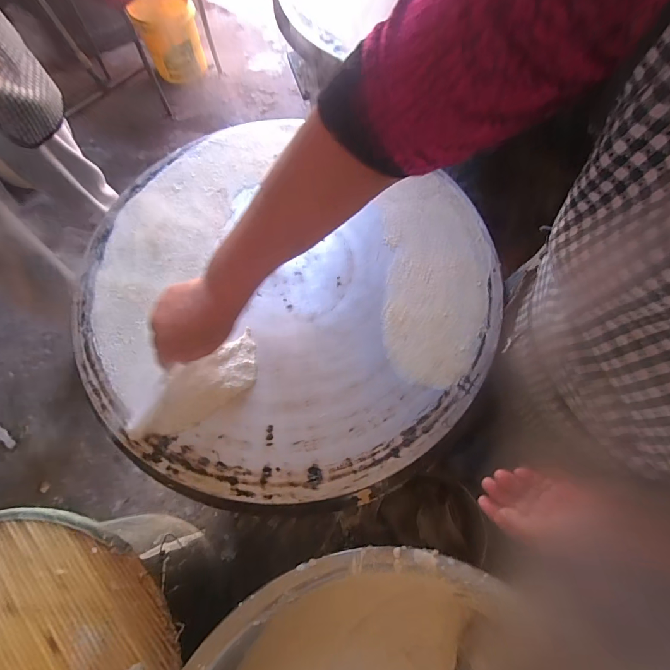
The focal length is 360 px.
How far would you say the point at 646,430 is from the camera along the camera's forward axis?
8.78 inches

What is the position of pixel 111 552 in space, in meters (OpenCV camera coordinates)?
(-0.360, 0.351, 0.586)

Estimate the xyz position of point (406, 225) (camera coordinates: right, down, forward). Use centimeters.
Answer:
(11.2, -17.2, 56.8)

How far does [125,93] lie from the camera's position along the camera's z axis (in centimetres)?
176.4

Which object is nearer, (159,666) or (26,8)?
(159,666)

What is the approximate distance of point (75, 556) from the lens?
22.98 inches

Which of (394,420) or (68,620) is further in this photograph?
(68,620)

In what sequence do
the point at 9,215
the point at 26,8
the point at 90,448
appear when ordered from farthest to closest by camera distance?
1. the point at 26,8
2. the point at 90,448
3. the point at 9,215

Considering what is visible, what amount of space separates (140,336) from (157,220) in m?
0.197

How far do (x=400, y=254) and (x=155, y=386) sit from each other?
0.391 m

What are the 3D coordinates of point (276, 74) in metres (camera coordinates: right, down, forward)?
(-0.312, -1.382, 1.940)

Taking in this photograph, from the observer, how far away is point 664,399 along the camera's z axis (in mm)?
204

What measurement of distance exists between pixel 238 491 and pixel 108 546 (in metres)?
0.326

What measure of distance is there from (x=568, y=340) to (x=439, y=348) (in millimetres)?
231

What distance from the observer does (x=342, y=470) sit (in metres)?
0.451

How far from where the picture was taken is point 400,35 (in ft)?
0.695

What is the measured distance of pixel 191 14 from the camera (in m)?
1.738

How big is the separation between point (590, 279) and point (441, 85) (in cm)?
14.3

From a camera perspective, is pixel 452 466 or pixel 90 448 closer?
pixel 452 466

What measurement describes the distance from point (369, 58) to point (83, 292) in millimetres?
516

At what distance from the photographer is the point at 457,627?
0.517 meters

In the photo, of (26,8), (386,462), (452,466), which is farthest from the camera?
(26,8)

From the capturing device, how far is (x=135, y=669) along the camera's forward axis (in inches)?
20.86
